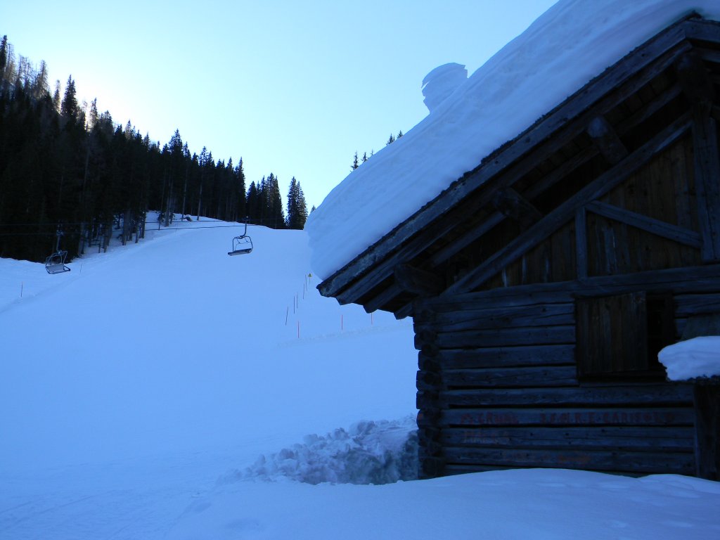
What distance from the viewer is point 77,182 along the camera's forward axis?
209 ft

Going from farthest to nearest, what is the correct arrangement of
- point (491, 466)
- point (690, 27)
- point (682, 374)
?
point (491, 466) > point (690, 27) > point (682, 374)

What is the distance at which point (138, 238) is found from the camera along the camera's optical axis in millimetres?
63719

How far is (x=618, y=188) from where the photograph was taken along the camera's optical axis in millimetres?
5930

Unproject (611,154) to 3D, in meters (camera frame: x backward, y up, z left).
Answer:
(-5.85, 1.32, -2.86)

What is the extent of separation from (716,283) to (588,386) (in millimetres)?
1663

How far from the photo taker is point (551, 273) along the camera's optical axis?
20.1 feet

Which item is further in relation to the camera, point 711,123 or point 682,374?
point 711,123

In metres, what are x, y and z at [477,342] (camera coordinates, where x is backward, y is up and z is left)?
(-6.30, -0.88, -1.45)

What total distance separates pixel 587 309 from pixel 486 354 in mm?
1258

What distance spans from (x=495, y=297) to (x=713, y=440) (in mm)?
2576

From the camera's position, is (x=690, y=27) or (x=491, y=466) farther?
(x=491, y=466)

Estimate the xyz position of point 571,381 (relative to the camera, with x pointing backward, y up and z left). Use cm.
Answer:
(-575, -125, -237)

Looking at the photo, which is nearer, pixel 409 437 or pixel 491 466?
pixel 491 466

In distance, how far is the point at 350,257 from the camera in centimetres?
625

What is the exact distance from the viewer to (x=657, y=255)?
5.59 metres

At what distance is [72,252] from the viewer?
175ft

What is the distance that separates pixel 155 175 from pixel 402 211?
78.5 meters

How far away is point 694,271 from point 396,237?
3.15 meters

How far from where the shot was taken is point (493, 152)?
567cm

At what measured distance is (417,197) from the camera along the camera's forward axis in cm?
591

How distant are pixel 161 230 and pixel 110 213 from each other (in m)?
9.80

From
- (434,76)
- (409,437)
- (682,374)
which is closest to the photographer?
(682,374)
